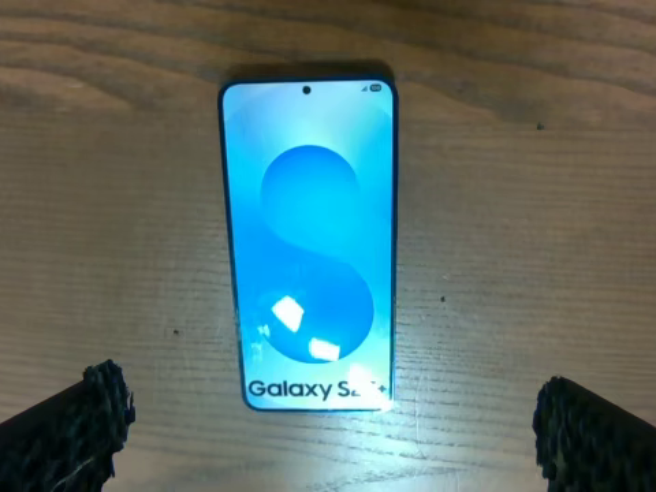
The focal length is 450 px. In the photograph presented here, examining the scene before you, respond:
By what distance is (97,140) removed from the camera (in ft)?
0.652

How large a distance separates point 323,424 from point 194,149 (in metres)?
0.152

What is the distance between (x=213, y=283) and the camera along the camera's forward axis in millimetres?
215

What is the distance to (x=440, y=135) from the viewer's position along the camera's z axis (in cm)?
19.4

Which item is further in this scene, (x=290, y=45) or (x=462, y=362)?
(x=462, y=362)

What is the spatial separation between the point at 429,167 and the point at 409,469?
0.161m

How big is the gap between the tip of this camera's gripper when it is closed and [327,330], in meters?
0.115

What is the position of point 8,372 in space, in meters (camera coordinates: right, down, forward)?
(-0.166, 0.066, 0.230)

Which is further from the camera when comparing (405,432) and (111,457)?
(405,432)

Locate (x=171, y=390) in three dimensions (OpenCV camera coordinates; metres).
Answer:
(-0.081, 0.075, 0.230)

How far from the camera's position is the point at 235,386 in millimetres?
228

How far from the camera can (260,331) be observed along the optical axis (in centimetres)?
21.1

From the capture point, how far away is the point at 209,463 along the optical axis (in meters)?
0.241

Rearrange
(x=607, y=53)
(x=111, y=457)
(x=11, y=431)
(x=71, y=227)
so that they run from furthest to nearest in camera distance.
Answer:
(x=71, y=227), (x=607, y=53), (x=111, y=457), (x=11, y=431)

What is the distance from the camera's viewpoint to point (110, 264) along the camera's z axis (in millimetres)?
213

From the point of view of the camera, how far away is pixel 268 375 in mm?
218

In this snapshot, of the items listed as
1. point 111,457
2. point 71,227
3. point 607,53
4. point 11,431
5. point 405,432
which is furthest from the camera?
point 405,432

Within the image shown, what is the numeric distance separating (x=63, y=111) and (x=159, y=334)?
4.40 inches

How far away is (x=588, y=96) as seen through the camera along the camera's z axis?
0.618 ft

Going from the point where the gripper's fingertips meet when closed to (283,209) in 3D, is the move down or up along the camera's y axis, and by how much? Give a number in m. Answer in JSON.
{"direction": "up", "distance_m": 0.050}

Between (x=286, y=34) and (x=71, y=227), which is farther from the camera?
(x=71, y=227)

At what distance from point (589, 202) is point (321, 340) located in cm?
13.8

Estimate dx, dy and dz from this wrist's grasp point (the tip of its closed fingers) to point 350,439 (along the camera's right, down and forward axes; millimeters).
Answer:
(12, 69, 140)

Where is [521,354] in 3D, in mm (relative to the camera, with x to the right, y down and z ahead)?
(96, 54, 220)

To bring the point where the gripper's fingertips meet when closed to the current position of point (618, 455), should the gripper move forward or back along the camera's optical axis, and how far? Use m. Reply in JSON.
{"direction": "back", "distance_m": 0.024}

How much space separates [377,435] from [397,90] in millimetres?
172

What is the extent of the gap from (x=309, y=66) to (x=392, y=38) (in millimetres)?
37
